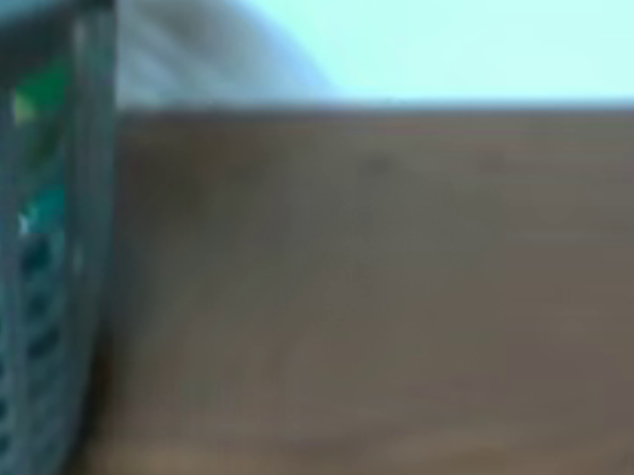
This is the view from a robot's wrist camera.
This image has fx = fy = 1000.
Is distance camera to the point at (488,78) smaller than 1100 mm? Yep.
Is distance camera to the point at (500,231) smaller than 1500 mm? Yep.
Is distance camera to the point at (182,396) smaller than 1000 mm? Yep.
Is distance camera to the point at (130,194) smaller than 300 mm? Nope.
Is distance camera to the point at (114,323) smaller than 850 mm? Yep.
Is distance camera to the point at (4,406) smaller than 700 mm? Yep.
